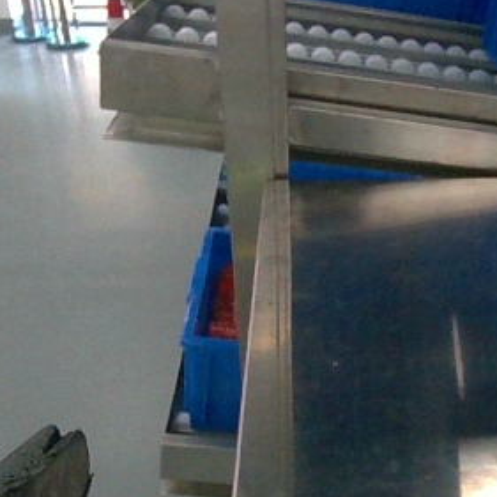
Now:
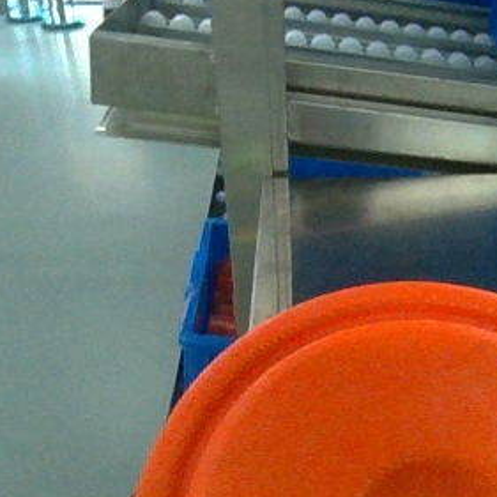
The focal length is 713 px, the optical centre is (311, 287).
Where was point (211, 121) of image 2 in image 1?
[215, 126]
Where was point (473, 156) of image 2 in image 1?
[466, 161]
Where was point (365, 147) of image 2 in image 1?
[362, 151]
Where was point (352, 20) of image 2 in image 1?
[351, 35]
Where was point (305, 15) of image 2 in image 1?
[306, 30]
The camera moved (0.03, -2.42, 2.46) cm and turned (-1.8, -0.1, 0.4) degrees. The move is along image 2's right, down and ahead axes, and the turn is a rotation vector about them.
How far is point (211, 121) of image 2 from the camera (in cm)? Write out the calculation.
In image 1: (215, 126)
Lens distortion: small
Corrected for the turn = (215, 126) rotated by (1.8, 0.1, -0.4) degrees = (214, 103)
Shift in y = 103 − 121 = -18 px
Pixels from centre = 103 − 287 = -184 px
Depth = (focal length × move down − pixels from centre × move ahead) / shift = (713 × (-2.42) − (-184) × 2.46) / (-18) = (-1725.46 − (-452.64)) / (-18) = -1272.82 / (-18) = 70.7 cm
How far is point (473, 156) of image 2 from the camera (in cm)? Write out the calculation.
In image 1: (466, 161)
Lens distortion: small
Corrected for the turn = (466, 161) rotated by (1.8, 0.1, -0.4) degrees = (467, 137)
Shift in y = 137 − 156 = -19 px
Pixels from centre = 137 − 287 = -150 px
Depth = (focal length × move down − pixels from centre × move ahead) / shift = (713 × (-2.42) − (-150) × 2.46) / (-19) = (-1725.46 − (-369)) / (-19) = -1356.46 / (-19) = 71.4 cm
